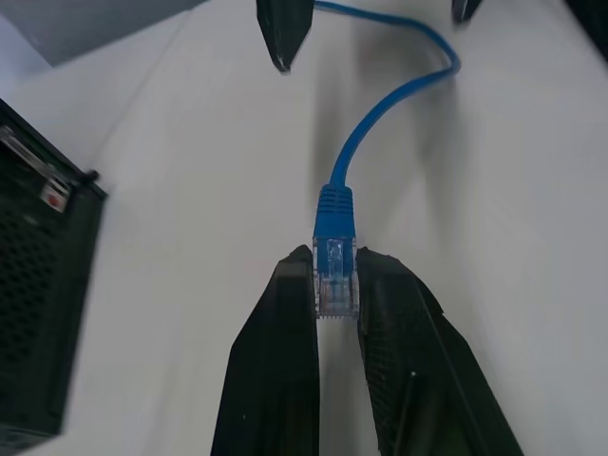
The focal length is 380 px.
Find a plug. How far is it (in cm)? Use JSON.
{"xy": [334, 239], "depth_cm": 9.4}
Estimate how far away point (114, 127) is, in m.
0.358
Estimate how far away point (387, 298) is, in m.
0.072
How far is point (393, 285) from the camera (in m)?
0.075
